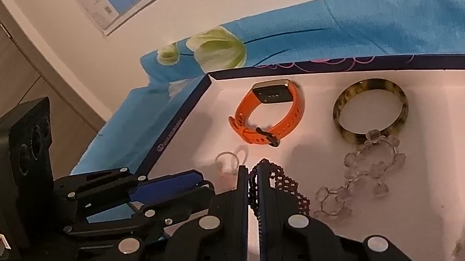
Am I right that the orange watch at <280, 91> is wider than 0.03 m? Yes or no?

yes

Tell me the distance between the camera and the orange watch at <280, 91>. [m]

0.239 m

